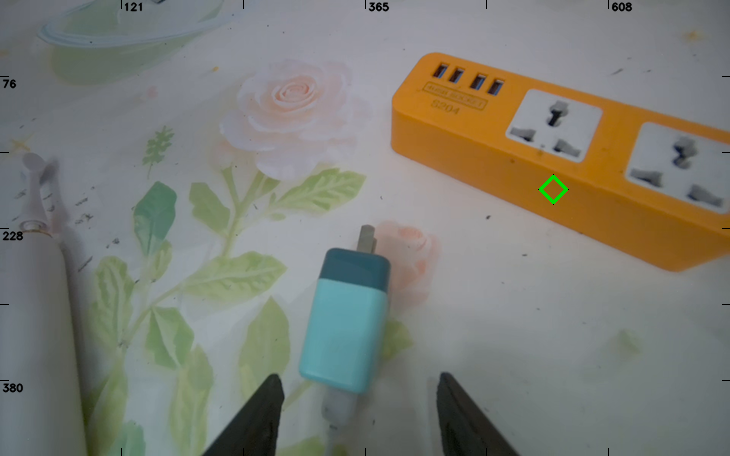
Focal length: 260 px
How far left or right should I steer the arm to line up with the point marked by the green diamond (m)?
0.091 m right
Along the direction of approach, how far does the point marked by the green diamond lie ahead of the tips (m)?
About 0.055 m
